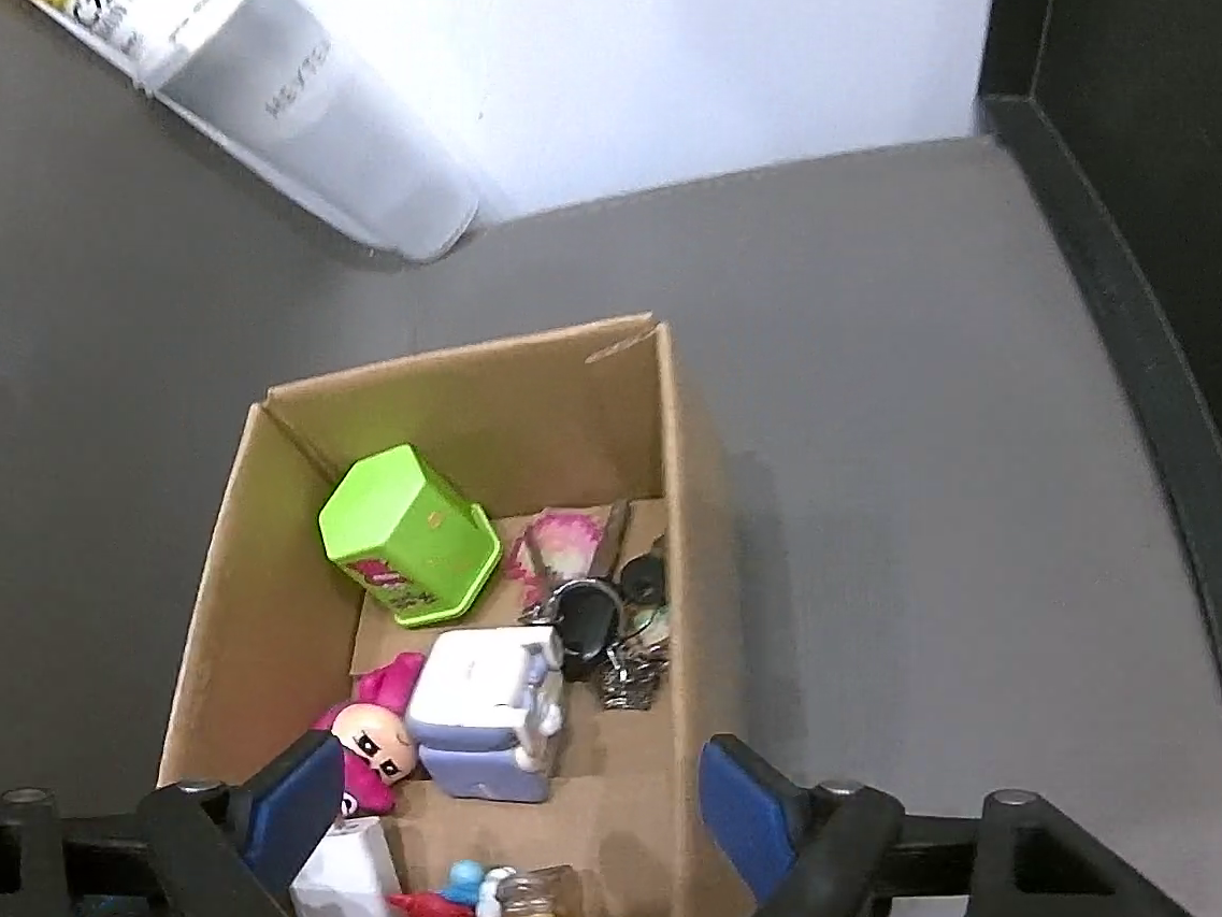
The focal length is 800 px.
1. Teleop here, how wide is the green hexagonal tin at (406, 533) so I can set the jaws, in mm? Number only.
69
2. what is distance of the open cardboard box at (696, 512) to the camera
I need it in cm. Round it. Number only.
21
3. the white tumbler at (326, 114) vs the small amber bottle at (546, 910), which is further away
white tumbler
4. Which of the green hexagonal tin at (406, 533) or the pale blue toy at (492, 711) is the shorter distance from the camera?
pale blue toy
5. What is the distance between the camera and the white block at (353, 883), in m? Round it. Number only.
0.24
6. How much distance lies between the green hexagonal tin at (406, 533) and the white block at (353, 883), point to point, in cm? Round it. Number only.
12
